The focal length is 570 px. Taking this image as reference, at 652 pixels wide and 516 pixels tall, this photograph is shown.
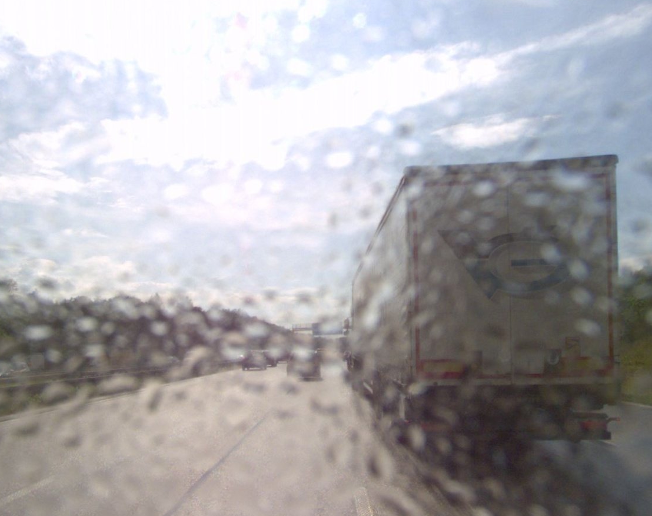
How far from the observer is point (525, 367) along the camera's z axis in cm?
755

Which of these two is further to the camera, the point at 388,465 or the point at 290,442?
the point at 290,442

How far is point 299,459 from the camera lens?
7.69m

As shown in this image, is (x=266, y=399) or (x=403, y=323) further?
(x=266, y=399)

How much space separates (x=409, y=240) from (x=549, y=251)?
66.0 inches

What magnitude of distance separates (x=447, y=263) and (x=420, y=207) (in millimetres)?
778

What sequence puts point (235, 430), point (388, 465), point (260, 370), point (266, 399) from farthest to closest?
point (260, 370), point (266, 399), point (235, 430), point (388, 465)

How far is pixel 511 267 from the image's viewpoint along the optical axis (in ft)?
24.6

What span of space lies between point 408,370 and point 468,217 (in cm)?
203

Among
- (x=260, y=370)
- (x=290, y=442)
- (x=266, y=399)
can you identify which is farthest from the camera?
(x=260, y=370)

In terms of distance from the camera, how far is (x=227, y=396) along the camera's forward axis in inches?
724

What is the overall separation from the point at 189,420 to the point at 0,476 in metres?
6.00

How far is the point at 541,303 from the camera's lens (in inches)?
293

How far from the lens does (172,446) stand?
28.1ft

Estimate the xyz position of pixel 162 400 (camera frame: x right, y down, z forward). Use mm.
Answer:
(-5157, 4376, 16956)

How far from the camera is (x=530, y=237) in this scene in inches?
297

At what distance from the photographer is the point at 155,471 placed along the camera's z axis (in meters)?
6.74

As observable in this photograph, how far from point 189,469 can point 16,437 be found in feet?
15.5

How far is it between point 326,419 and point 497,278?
609cm

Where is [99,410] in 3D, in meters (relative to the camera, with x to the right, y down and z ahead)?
(-6.07, 3.98, 14.19)

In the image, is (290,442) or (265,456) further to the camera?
(290,442)

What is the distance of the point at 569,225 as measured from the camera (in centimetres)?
758

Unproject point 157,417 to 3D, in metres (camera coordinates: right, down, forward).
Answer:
(-3.93, 3.62, 12.45)
